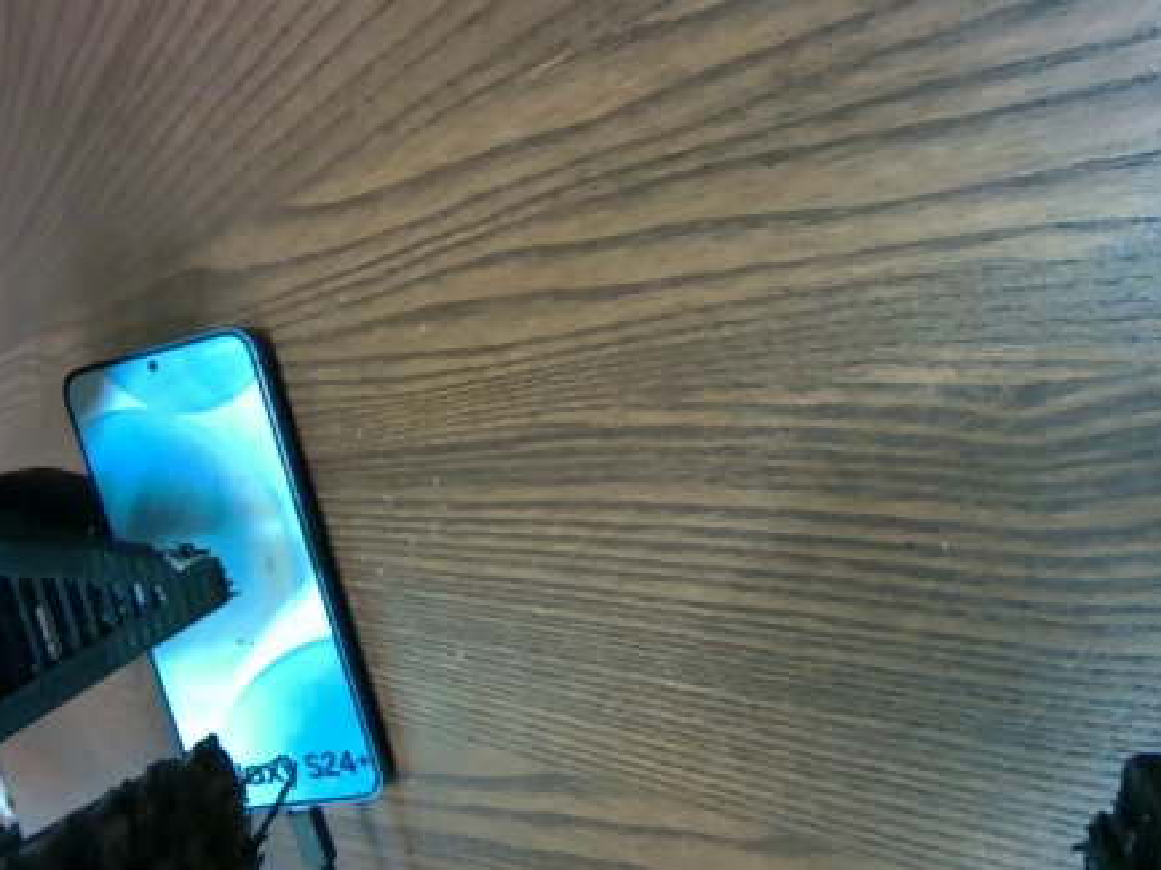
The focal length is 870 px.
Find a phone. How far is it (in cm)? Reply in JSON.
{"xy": [177, 410], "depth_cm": 27.3}
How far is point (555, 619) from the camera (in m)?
0.214
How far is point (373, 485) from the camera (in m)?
0.250
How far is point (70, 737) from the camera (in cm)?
57.4
